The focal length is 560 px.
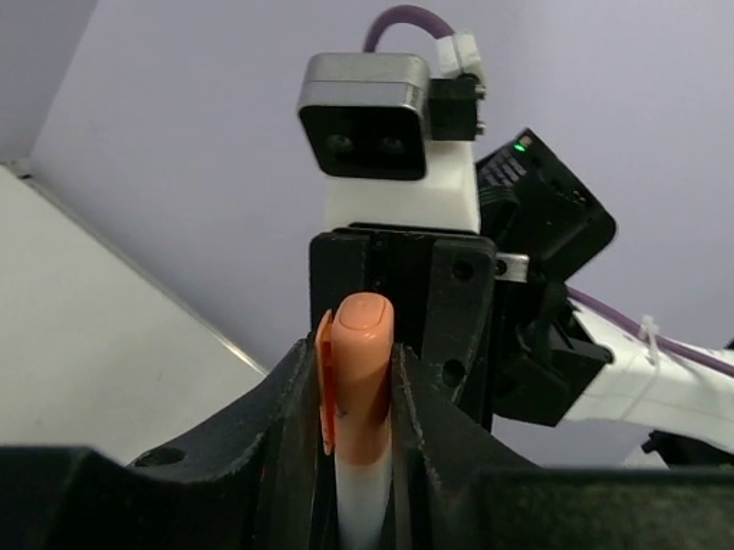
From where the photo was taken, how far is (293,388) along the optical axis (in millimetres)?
109

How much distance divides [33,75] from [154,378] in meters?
0.417

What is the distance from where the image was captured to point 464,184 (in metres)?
0.207

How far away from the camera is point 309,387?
12.0 centimetres

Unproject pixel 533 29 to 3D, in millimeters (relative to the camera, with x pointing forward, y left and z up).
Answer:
(639, -190, 280)

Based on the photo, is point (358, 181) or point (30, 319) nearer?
point (358, 181)

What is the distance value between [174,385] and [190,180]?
0.284m

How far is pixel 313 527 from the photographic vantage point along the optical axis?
0.530 feet

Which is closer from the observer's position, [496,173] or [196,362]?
[496,173]

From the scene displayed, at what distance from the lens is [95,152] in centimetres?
79.5

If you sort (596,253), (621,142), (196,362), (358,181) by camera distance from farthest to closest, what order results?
1. (196,362)
2. (621,142)
3. (596,253)
4. (358,181)

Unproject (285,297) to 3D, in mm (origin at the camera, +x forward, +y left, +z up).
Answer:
(799, 115, -33)

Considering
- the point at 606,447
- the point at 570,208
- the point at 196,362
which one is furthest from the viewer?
the point at 606,447

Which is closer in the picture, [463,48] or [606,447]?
[463,48]

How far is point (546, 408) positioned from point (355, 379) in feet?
0.677

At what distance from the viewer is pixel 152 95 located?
752 mm

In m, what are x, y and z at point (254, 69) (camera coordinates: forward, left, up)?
(0.713, 0.140, 0.257)

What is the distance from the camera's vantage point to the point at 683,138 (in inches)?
25.22

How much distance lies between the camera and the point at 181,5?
0.708 m

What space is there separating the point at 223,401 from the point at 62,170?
0.420 m

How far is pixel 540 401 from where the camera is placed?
0.991ft

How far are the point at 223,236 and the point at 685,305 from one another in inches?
24.30

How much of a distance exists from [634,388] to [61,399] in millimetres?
518
